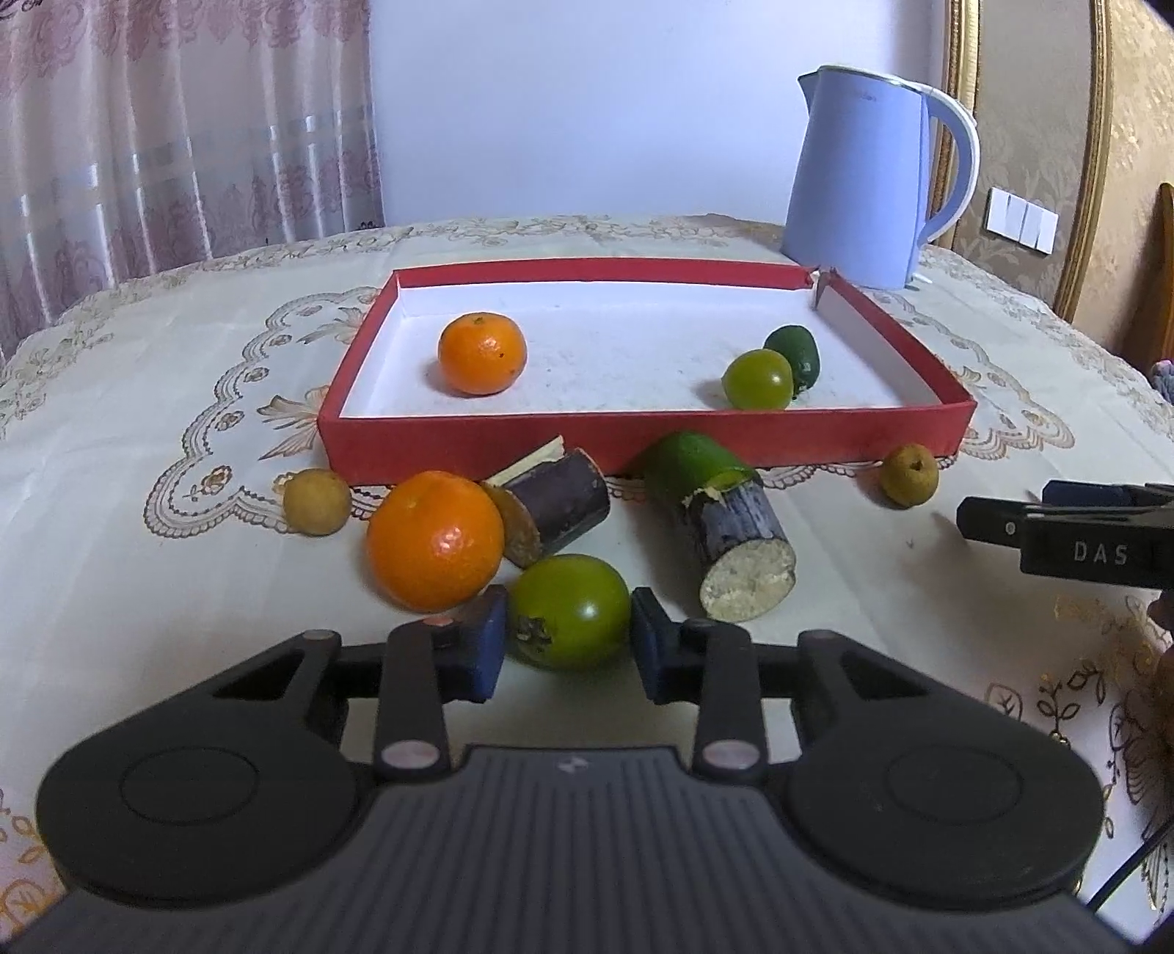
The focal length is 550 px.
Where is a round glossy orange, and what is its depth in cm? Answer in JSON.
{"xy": [480, 352], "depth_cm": 25.0}
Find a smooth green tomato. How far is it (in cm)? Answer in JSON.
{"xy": [759, 378], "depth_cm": 24.6}
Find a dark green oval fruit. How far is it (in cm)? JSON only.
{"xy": [794, 348], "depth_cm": 27.5}
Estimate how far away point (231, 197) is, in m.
0.76
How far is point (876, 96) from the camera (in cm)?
37.3
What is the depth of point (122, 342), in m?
0.35
